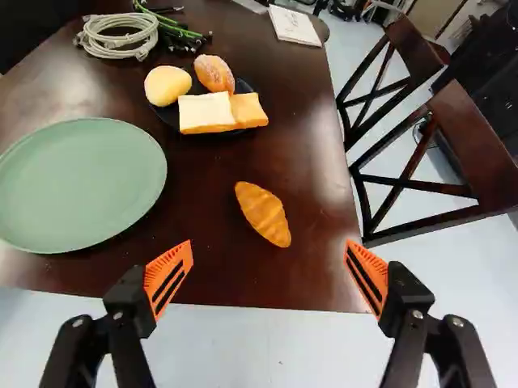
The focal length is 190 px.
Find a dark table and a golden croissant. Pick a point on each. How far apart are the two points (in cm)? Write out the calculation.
Dark table: pixel (316, 276), depth ~ 32.9 cm
Golden croissant: pixel (263, 213), depth ~ 31.8 cm
Gap across the image ~ 14.0 cm
Depth gap = 32.9 - 31.8 = 1.1 cm
Distance = sqrt(gap across the image**2 + depth gap**2) = sqrt(14.0**2 + 1.1**2) = 14.0 cm
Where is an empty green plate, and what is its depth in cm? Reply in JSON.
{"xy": [79, 184], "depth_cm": 30.6}
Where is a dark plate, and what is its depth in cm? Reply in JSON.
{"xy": [166, 115], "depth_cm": 40.9}
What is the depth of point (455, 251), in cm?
132.0
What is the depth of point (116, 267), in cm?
27.4
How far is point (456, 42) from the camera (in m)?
3.249
